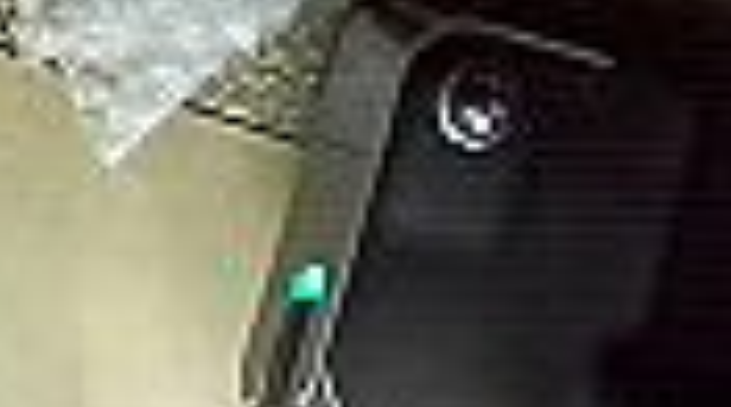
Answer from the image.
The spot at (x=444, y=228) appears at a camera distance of 50.6 centimeters.
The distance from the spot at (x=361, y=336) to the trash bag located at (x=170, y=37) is 29.0 centimeters.
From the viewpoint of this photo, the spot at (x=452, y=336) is 51.4 centimeters away.
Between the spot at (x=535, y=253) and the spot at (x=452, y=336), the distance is 8.3 centimeters.
